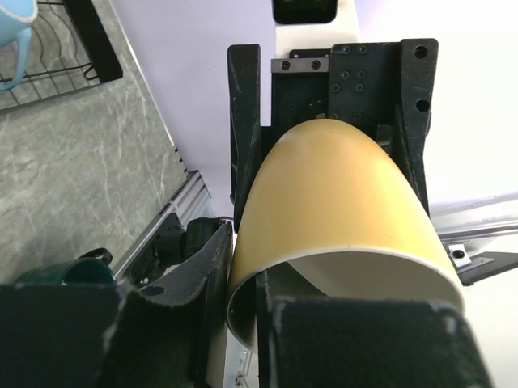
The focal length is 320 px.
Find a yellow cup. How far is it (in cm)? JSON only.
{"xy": [333, 209], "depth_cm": 9.4}
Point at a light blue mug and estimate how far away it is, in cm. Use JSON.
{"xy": [19, 14], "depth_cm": 30.2}
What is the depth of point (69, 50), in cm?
48.7
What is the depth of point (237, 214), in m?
0.152
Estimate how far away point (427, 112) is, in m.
0.173
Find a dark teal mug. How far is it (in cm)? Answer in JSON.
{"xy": [89, 268], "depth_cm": 39.0}
